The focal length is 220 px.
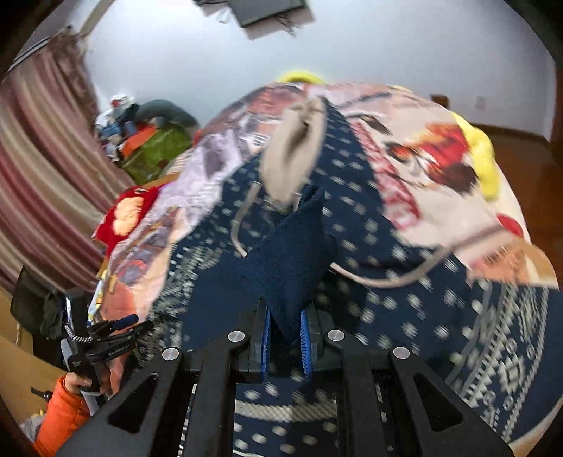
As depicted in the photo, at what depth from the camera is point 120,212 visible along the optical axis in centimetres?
55.9

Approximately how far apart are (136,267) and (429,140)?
610 mm

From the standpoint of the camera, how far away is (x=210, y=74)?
1123 mm

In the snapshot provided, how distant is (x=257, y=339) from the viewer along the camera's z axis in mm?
76

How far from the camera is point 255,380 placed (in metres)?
0.063

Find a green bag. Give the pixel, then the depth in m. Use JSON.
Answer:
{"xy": [166, 149], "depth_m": 1.355}

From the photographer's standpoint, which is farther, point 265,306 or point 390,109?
point 390,109

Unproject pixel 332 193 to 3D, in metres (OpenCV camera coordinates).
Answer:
(0.056, -0.049, 0.242)

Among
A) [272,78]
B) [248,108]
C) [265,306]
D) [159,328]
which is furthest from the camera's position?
[272,78]

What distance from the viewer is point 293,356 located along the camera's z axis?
17.6cm

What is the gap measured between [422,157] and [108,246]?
844mm

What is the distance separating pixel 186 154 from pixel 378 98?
95.2cm

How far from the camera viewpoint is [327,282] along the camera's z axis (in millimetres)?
211

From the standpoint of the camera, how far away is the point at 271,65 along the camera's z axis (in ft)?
3.442

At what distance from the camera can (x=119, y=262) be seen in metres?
0.382

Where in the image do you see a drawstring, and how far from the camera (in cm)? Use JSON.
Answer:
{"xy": [387, 283], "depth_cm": 17.6}

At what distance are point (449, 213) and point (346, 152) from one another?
0.149 meters

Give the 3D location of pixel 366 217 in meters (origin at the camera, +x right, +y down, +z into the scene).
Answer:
(0.085, -0.020, 0.211)

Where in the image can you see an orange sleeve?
(59, 415)

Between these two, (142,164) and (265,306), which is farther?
(142,164)
